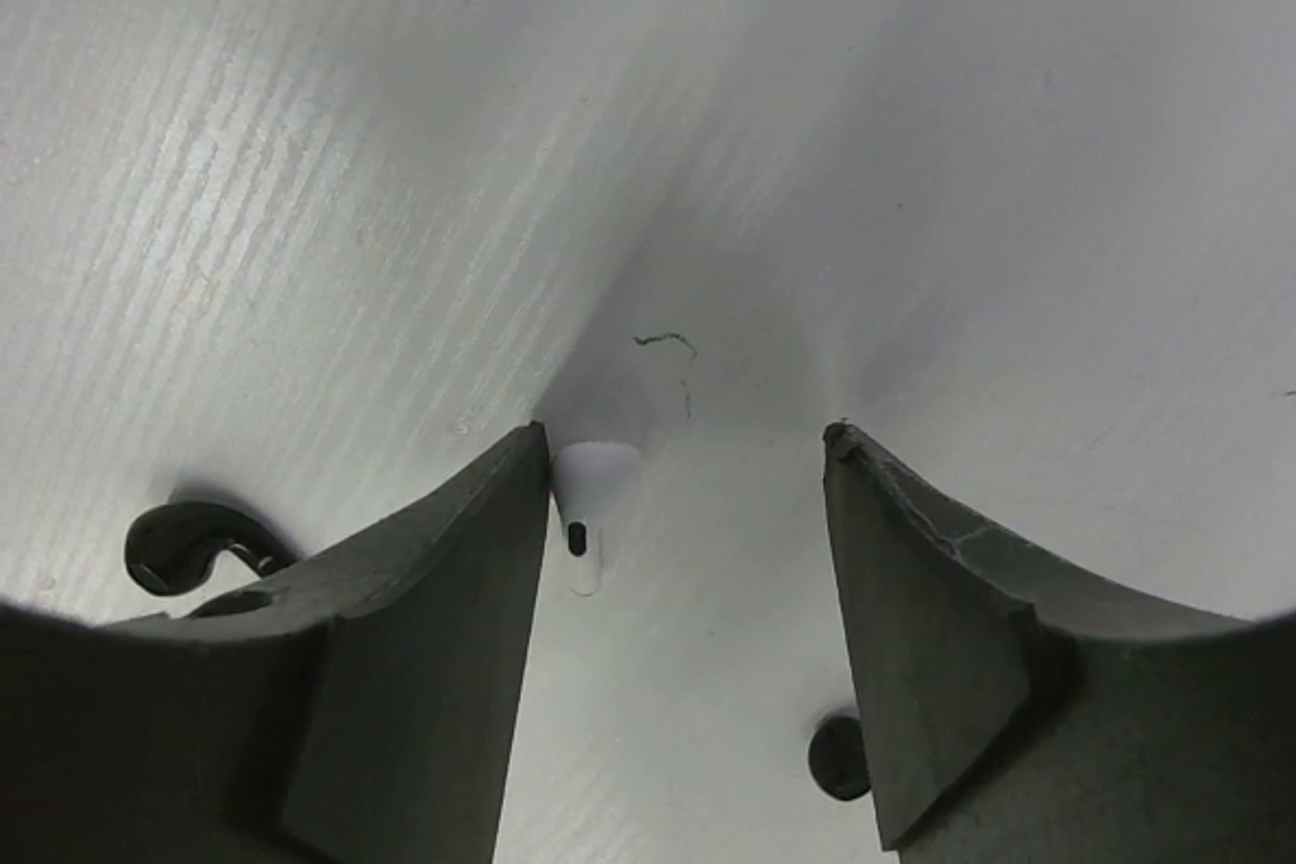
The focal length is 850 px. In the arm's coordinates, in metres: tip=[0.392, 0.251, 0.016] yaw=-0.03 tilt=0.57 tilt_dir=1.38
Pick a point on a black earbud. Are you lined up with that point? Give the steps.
Black earbud: at (177, 542)
Where the gripper would land: (684, 430)
Error right in the picture ≈ -0.086 m
Error up in the picture ≈ -0.014 m
Picture right, in the arm's axes = (cos(yaw), sin(yaw)) = (cos(-0.03), sin(-0.03)) = (1.000, -0.030)
Picture up, in the arm's axes = (-sin(yaw), cos(yaw)) = (0.030, 1.000)
Move = error right × picture right + error up × picture up = -0.086 × (1.000, -0.030) + (-0.014) × (0.030, 1.000) = (-0.086, -0.011) m
New position = tip + move = (0.392, 0.251) + (-0.086, -0.011) = (0.306, 0.240) m
Distance to move = √((-0.086)² + (-0.011)²) = 0.087 m
Lined up (within 0.02 m)? 0.087 ≥ 0.02, so no
